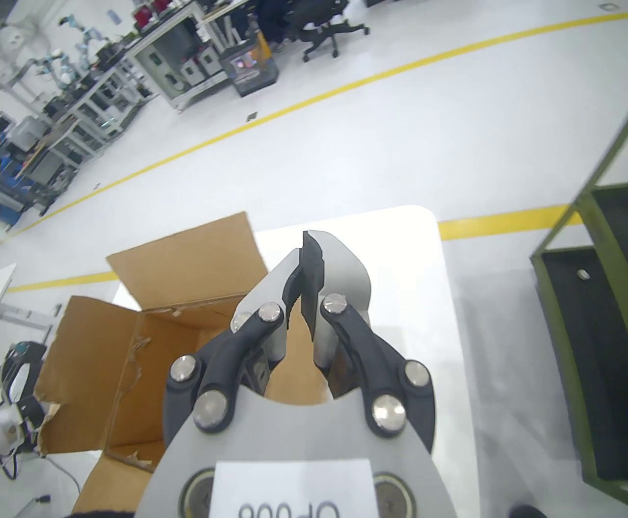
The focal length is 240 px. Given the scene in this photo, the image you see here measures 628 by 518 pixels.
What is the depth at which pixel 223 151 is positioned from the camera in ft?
7.207

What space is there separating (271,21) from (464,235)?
3.118 meters

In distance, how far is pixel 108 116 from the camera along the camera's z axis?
381.0 cm

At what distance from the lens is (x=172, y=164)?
8.293 ft

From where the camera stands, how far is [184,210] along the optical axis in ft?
6.598

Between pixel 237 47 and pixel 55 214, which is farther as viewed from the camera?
pixel 55 214

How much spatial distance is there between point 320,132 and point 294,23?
139.2 centimetres

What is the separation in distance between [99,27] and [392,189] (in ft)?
20.063

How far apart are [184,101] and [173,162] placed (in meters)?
1.418

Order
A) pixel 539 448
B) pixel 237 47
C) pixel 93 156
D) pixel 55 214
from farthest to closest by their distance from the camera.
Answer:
pixel 93 156 > pixel 55 214 > pixel 237 47 > pixel 539 448

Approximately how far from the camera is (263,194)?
168.1 cm

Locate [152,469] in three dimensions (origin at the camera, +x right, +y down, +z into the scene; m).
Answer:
(-0.199, 0.290, 0.294)

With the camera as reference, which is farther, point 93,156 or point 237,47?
point 93,156

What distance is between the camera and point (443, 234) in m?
1.034

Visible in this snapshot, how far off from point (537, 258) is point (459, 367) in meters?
0.700

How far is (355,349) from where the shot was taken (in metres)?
0.074

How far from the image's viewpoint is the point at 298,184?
1.583 m

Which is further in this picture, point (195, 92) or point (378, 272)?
point (195, 92)

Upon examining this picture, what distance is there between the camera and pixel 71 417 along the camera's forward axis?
1.042 feet

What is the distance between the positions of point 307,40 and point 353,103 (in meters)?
1.173

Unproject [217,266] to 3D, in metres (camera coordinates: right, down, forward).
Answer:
(-0.128, 0.022, 0.350)

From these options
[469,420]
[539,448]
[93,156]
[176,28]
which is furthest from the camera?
[93,156]

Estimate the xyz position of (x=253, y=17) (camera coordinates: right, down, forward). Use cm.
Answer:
(-50.2, -243.1, 227.9)
